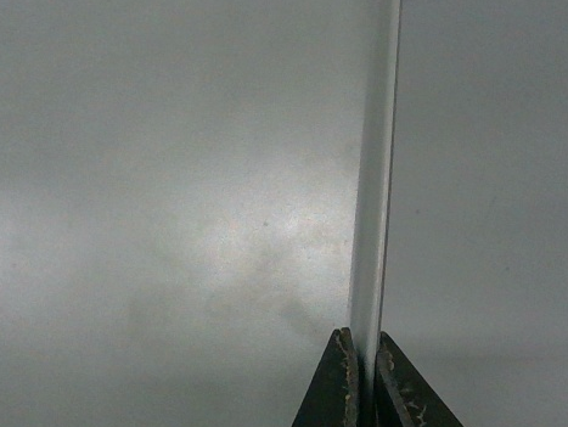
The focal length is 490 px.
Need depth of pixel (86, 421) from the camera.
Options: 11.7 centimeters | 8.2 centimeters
11.7 centimeters

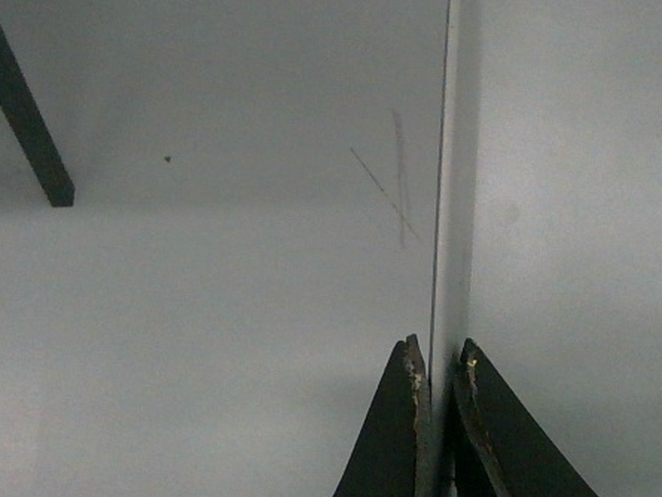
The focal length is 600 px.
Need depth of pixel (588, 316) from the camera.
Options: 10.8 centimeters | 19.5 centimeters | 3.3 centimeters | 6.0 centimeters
10.8 centimeters

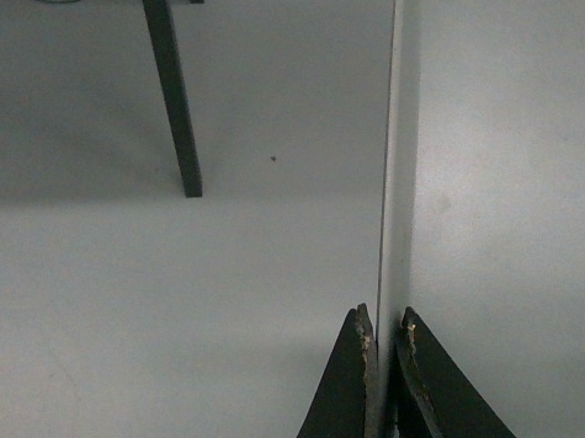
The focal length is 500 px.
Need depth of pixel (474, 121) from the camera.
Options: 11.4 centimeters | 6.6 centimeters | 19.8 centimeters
11.4 centimeters

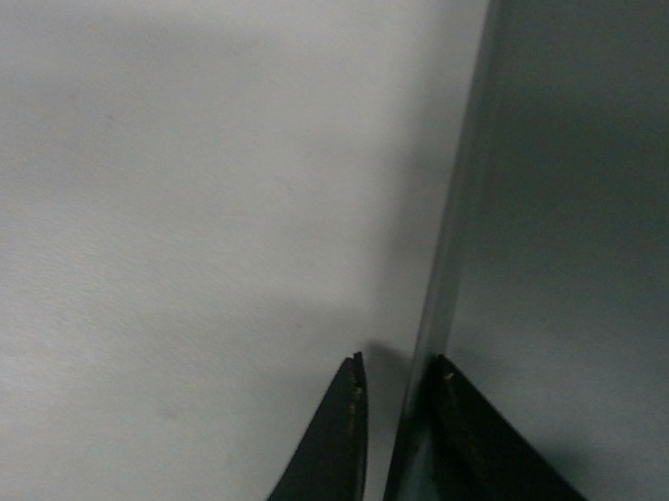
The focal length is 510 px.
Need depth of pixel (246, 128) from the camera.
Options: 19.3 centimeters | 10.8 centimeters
10.8 centimeters

